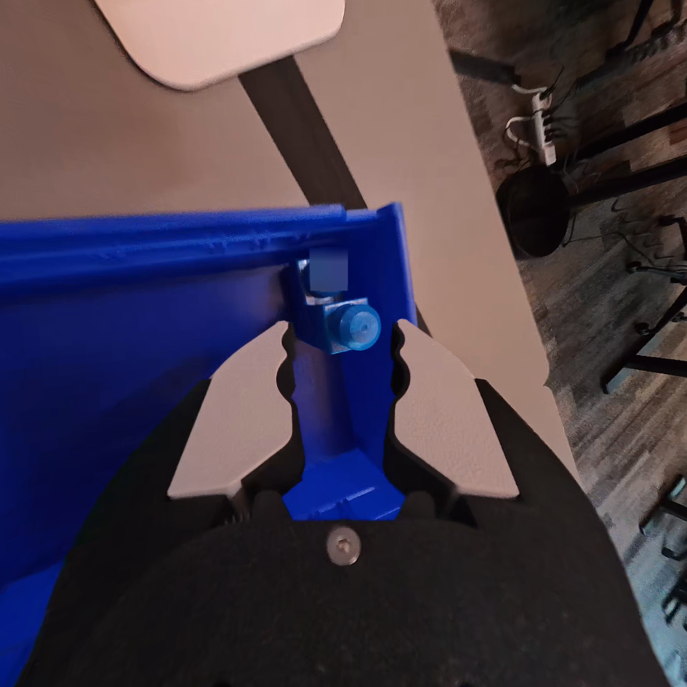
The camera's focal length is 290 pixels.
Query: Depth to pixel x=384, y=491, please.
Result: About 226 mm.
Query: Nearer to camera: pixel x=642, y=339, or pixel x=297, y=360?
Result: Pixel x=297, y=360.
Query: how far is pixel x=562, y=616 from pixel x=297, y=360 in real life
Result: About 223 mm.
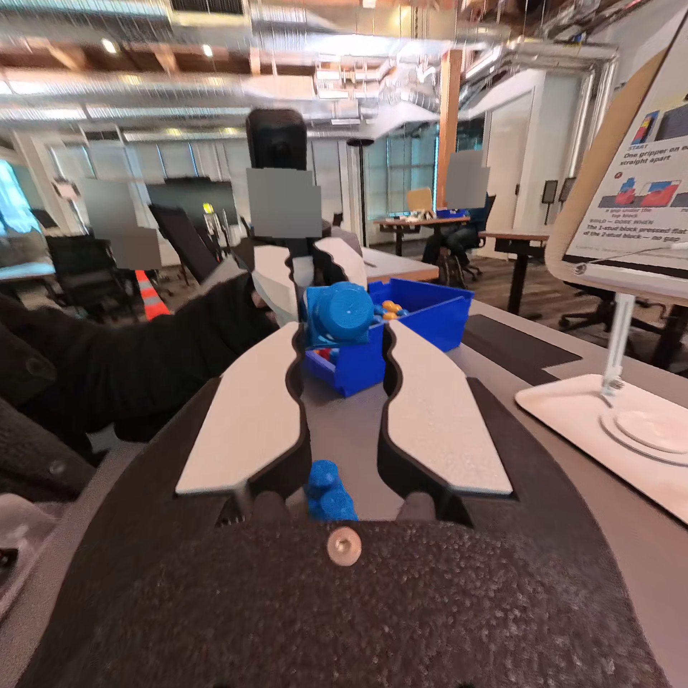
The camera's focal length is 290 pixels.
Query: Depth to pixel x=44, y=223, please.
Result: About 3598 mm.
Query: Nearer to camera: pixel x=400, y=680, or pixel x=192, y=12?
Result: Pixel x=400, y=680.
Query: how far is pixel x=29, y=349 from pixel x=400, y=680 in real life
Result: About 394 mm.
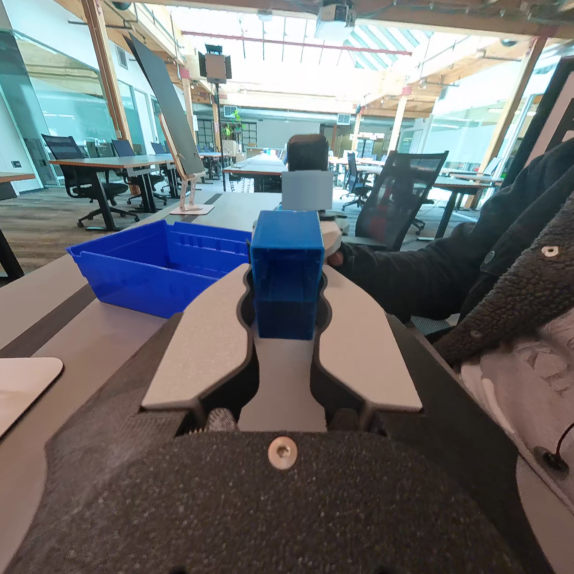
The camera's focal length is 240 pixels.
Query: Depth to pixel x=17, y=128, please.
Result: About 4402 mm.
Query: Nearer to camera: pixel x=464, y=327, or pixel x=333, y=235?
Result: Pixel x=333, y=235.
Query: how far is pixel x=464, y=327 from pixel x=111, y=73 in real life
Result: About 5921 mm.
